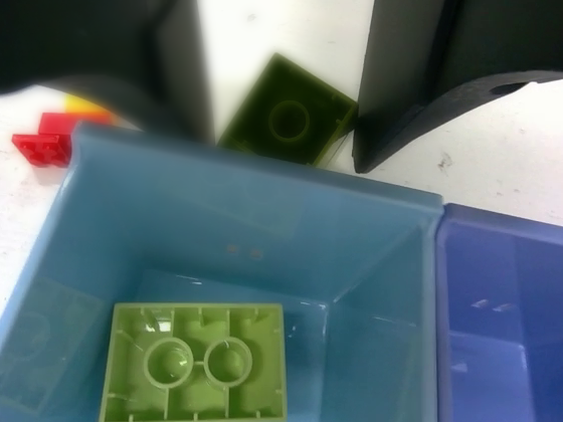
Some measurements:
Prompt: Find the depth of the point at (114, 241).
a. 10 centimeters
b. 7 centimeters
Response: a. 10 centimeters

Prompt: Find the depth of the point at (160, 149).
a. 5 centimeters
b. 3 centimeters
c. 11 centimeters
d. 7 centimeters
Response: d. 7 centimeters

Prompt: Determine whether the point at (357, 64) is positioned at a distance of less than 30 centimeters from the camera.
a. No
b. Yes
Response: b. Yes

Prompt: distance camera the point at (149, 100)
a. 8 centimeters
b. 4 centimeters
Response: a. 8 centimeters

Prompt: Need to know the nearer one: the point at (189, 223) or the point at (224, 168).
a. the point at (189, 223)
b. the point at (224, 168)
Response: b. the point at (224, 168)

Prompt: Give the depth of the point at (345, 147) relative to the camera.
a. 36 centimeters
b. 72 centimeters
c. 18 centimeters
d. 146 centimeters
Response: c. 18 centimeters

